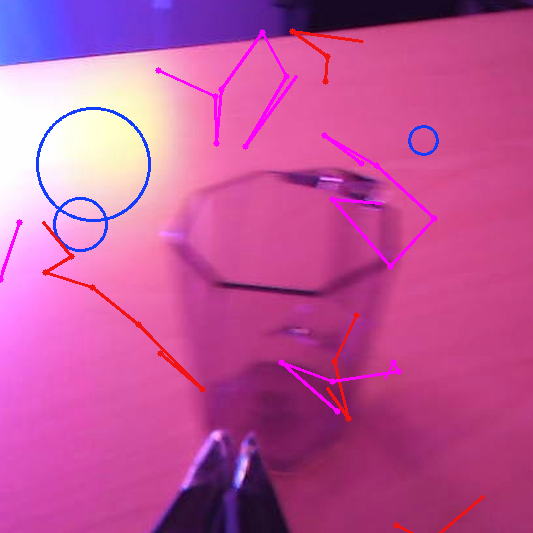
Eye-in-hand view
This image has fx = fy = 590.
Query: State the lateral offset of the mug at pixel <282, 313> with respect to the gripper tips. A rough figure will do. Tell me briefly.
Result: Should be 5 millimeters right.
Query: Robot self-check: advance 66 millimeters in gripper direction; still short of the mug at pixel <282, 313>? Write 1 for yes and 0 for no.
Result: 1
